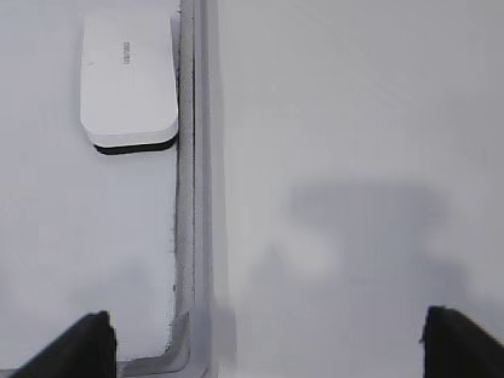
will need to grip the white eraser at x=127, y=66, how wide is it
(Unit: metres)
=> 0.063 m
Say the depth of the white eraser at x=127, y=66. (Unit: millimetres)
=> 418 mm
